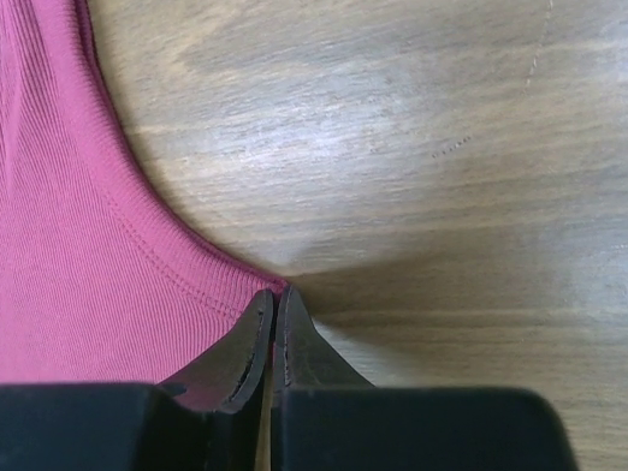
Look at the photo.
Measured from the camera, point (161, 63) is 146 millimeters away.
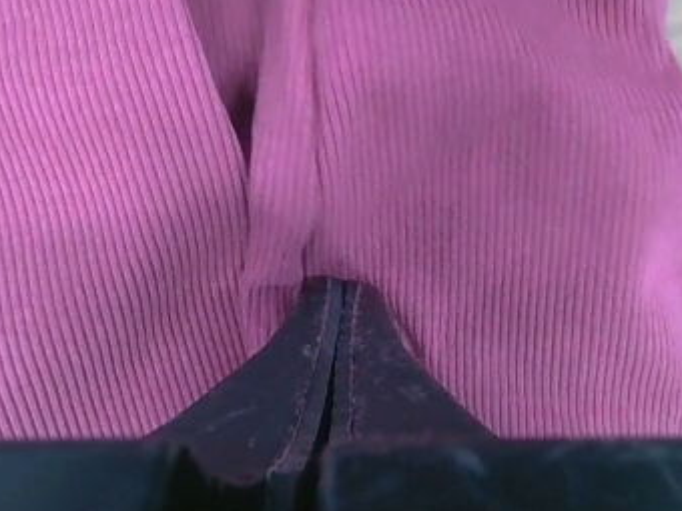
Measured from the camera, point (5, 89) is 131 millimeters away.
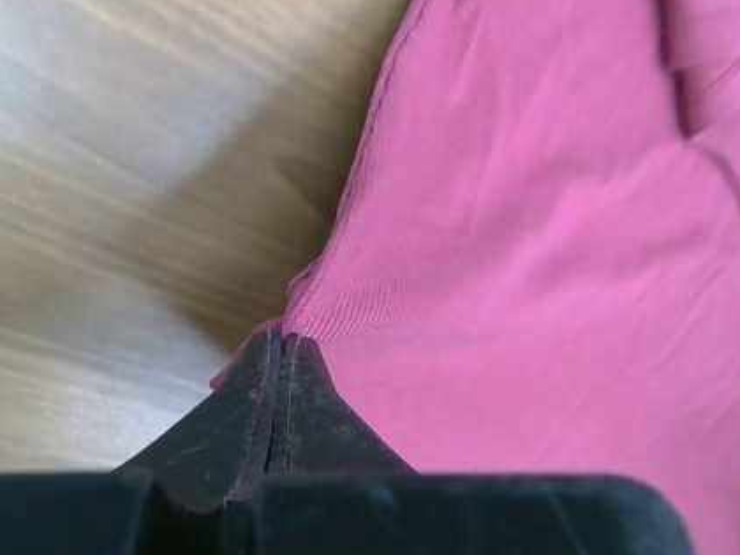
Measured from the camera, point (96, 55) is 194 millimeters away.
